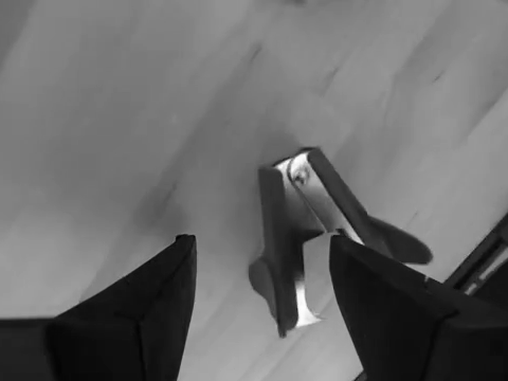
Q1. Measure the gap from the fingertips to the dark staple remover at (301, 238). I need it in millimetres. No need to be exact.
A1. 13

